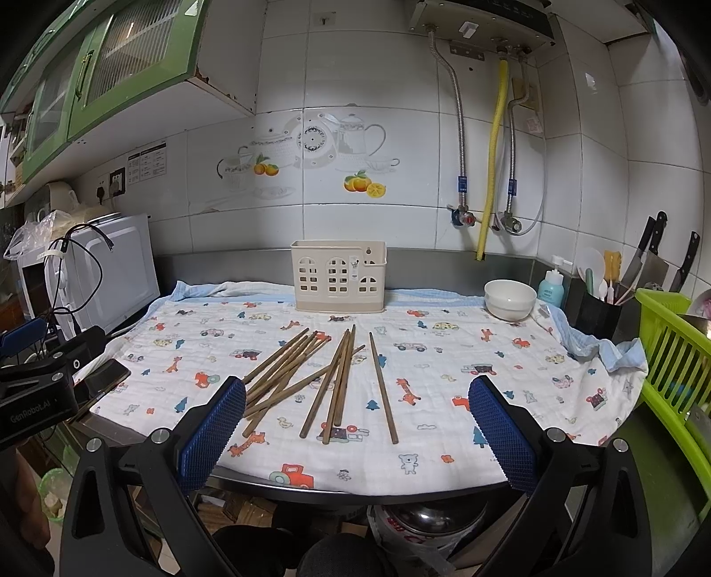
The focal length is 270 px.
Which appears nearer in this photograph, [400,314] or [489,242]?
[400,314]

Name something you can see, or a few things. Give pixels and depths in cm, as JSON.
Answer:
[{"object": "chopsticks", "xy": [310, 381], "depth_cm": 37.1}]

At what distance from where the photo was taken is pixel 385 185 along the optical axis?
2.013 ft

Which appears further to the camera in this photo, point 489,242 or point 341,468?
point 489,242

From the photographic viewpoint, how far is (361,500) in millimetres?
217

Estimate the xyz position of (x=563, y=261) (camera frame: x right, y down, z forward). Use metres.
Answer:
(0.480, -0.093, 0.489)

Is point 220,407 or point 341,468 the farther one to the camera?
point 341,468

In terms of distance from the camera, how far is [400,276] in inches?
26.86

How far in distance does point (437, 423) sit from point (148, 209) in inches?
35.28

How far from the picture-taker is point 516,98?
0.490 metres

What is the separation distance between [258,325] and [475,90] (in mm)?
781

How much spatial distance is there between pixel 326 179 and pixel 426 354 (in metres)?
0.459

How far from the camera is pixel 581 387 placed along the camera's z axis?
31.5 cm

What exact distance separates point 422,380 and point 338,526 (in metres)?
0.578

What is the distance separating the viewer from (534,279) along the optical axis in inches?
25.65

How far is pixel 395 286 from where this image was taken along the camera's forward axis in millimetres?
691

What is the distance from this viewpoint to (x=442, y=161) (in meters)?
0.585

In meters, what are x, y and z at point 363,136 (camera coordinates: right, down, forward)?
(0.021, -0.395, 0.565)
